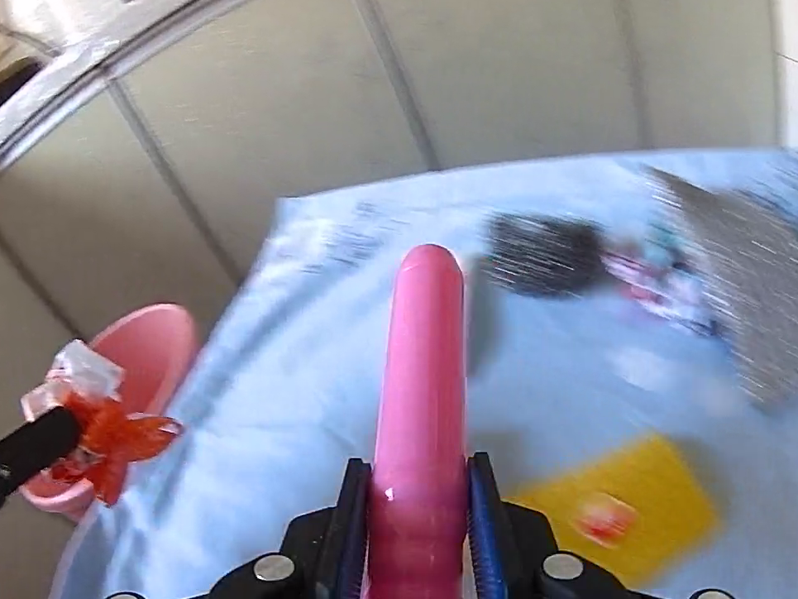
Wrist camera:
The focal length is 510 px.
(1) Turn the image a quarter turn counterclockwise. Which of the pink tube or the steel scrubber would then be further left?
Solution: the steel scrubber
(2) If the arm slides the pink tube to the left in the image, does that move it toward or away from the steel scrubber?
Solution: away from
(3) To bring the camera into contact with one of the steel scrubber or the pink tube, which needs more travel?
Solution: the steel scrubber
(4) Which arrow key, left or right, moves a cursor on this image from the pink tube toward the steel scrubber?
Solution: right
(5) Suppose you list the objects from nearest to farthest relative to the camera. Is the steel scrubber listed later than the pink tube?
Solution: yes
